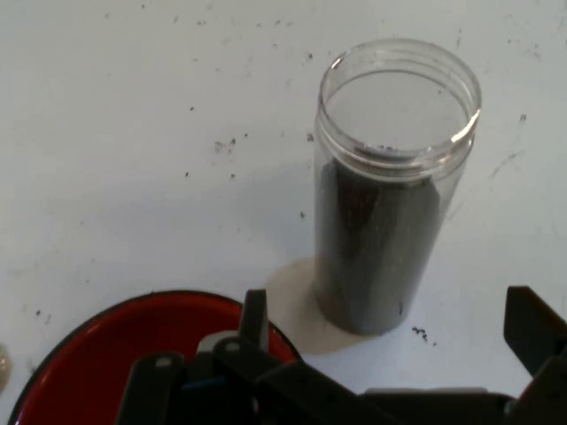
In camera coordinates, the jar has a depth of 213 millimetres.
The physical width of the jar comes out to 60 millimetres.
